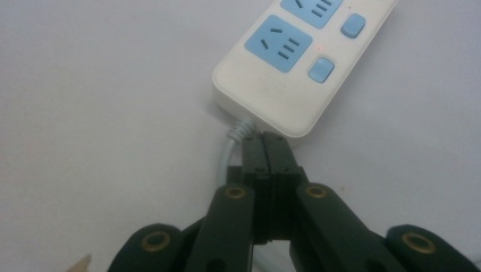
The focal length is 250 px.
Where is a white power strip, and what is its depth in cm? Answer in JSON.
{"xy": [281, 73], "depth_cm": 15.3}
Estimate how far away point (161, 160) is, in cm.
16.4
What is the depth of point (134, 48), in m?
0.19
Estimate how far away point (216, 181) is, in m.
0.16
